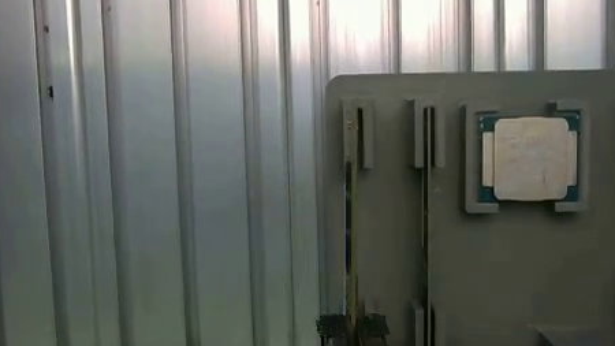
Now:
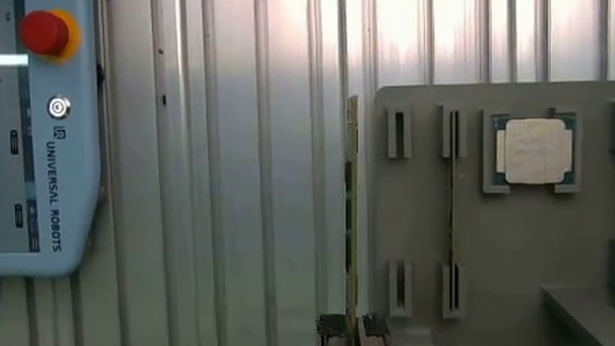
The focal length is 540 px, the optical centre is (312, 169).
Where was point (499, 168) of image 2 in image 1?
[486, 181]
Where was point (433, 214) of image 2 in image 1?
[402, 239]
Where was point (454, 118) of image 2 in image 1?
[429, 116]
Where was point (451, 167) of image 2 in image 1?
[425, 179]
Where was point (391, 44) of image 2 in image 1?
[346, 22]
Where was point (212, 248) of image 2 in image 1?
[117, 286]
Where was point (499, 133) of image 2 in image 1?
[486, 135]
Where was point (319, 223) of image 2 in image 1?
[255, 252]
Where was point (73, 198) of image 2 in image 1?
out of view
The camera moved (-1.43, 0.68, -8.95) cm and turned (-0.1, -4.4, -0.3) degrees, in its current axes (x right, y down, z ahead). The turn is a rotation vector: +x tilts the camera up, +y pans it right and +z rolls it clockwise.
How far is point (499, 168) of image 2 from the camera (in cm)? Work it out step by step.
Same point in image 1: (486, 181)
Lens distortion: small
Without the rotation = (486, 181) rotated by (0.1, 4.4, 0.3) degrees = (533, 181)
Parallax in x = 533 - 499 = 34 px
Pixels from centre = 533 - 312 = 221 px
Depth = (focal length * move right - pixels from centre * move ahead) / parallax = (540 * (-1.43) - 221 * (-8.95)) / 34 = (-772.2 - (-1977.95)) / 34 = 1205.75 / 34 = 35.5 cm
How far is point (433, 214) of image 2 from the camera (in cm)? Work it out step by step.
Same point in image 1: (402, 239)
Lens distortion: small
Without the rotation = (402, 239) rotated by (0.1, 4.4, 0.3) degrees = (445, 240)
Parallax in y = 240 - 214 = 26 px
Pixels from centre = 240 - 169 = 71 px
Depth = (focal length * move down - pixels from centre * move ahead) / parallax = (540 * 0.68 - 71 * (-8.95)) / 26 = (367.2 - (-635.45)) / 26 = 1002.65 / 26 = 38.6 cm
